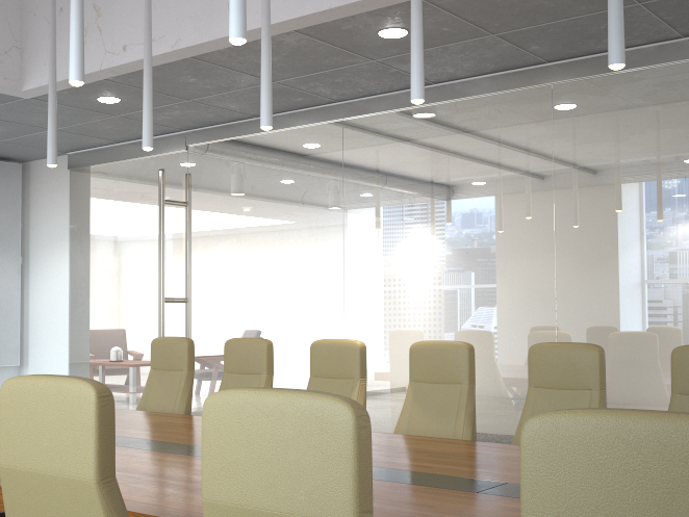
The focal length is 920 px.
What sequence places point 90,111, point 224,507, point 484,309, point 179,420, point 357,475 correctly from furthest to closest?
point 90,111
point 484,309
point 179,420
point 224,507
point 357,475

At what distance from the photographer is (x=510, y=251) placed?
7405 millimetres

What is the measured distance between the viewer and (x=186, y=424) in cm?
562

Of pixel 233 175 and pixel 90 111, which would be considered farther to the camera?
pixel 233 175

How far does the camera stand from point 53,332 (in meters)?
10.9

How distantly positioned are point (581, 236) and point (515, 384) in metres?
1.26

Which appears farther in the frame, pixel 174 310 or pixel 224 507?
pixel 174 310

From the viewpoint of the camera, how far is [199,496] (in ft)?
11.1

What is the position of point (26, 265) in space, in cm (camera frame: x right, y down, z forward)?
(-395, 9, 1125)

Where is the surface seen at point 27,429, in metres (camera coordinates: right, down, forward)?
(-0.87, 0.47, 2.47)

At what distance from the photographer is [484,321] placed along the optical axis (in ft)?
24.6

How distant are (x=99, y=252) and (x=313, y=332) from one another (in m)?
3.21

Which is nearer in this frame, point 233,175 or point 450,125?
point 450,125

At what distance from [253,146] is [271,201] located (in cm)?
61

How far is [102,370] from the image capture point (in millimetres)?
10262

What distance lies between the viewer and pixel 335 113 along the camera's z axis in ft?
27.7

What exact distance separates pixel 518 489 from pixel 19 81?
5908 mm

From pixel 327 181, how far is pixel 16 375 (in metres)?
5.20

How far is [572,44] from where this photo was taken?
22.2 ft

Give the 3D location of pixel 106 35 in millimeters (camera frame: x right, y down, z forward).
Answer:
(-1850, -1733, 7109)

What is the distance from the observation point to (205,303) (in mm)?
9359

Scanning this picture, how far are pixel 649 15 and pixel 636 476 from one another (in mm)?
5241

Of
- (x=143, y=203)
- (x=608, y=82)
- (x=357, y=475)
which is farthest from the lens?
(x=143, y=203)
